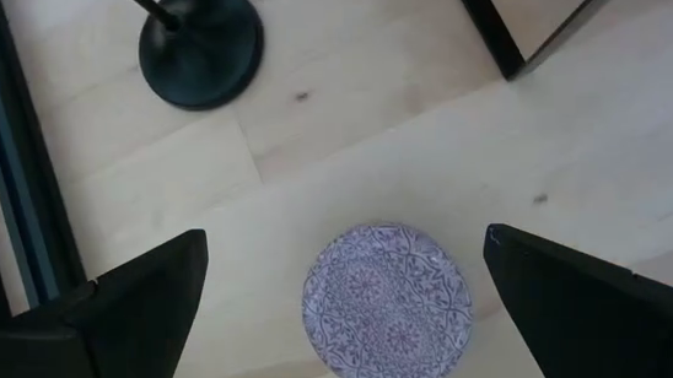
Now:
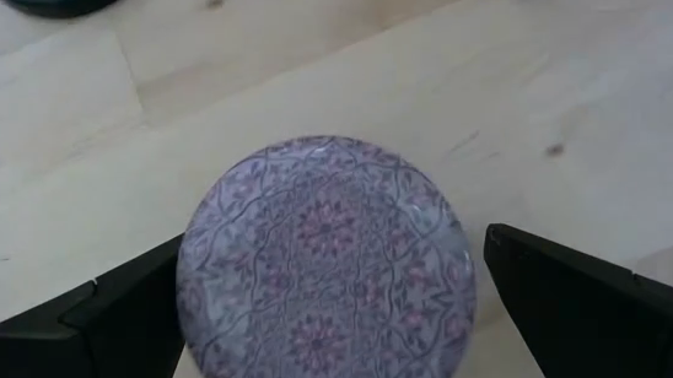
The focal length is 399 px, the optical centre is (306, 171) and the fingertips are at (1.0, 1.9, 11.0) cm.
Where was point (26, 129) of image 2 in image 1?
[185, 184]
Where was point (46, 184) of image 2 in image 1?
[200, 220]
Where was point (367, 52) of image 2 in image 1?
[407, 130]
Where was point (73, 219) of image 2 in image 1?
[218, 243]
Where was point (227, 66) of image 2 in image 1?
[312, 142]
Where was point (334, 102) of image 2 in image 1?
[385, 166]
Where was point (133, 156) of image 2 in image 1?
[254, 204]
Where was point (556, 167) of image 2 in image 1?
[541, 211]
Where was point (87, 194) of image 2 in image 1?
[226, 228]
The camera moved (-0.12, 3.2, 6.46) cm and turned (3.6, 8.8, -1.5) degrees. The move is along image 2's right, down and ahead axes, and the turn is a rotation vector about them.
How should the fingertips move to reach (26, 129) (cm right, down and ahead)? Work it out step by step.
In image 1: (185, 184)
Lens distortion: small
Corrected for the turn = (185, 184) rotated by (-3.6, -8.8, 1.5) degrees = (113, 207)
Disparity in x = 113 - 26 = 87 px
Pixels from centre = 113 - 306 = -193 px
Depth = (focal length * move right - pixels from centre * move ahead) / disparity = (399 * (-0.12) - (-193) * 6.46) / 87 = (-47.88 - (-1246.78)) / 87 = 1198.9 / 87 = 13.8 cm
Right of the camera = (x - centre x) * depth / focal length = (26 - 306) * 13.8 / 399 = -9.7 cm
Down from the camera = (y - centre y) * depth / focal length = (129 - 171) * 13.8 / 399 = -1.5 cm
From the fingertips = (right, down, depth) - fingertips = (-9.7, -1.5, 13.8) - (1.0, 1.9, 11.0) = (-10.7, -3.4, 2.8) cm
Between the fingers? no
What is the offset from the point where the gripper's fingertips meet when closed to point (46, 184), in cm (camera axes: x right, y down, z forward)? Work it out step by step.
In image 1: (200, 220)
Lens distortion: small
Corrected for the turn = (200, 220) rotated by (-3.6, -8.8, 1.5) degrees = (128, 245)
Disparity in x = 128 - 46 = 82 px
Pixels from centre = 128 - 306 = -178 px
Depth = (focal length * move right - pixels from centre * move ahead) / disparity = (399 * (-0.12) - (-178) * 6.46) / 82 = (-47.88 - (-1149.88)) / 82 = 1102 / 82 = 13.4 cm
Right of the camera: about -8.9 cm
Down from the camera: about 0.5 cm
From the fingertips = (right, down, depth) - fingertips = (-8.9, 0.5, 13.4) - (1.0, 1.9, 11.0) = (-9.9, -1.4, 2.4) cm
Between the fingers? no
